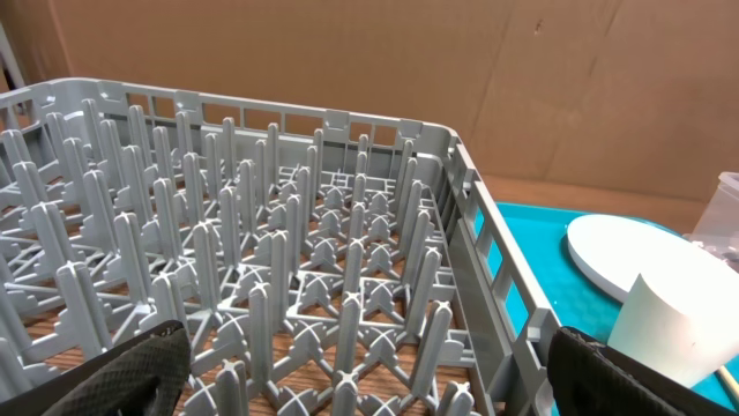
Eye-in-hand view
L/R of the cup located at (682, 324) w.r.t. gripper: right
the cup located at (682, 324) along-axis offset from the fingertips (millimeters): 114
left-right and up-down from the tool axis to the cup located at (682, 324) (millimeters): right 203 / down 101
